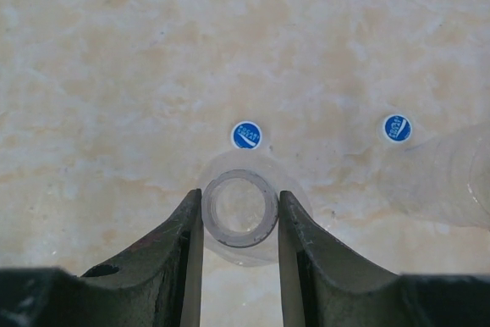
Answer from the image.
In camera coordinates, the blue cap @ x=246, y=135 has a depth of 34 centimetres.
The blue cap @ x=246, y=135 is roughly 3 centimetres across.
